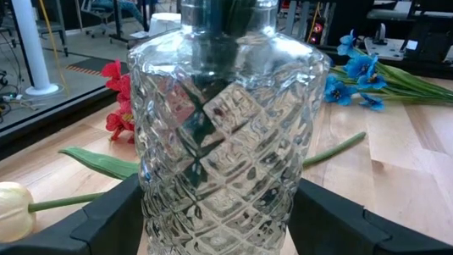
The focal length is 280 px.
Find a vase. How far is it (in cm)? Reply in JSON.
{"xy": [227, 84], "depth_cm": 5.9}
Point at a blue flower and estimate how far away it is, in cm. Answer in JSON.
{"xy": [338, 92], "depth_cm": 34.0}
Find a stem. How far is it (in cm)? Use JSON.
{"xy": [37, 207], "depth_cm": 15.8}
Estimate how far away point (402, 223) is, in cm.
17.1
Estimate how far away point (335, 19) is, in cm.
76.6
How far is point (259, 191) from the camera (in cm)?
7.3
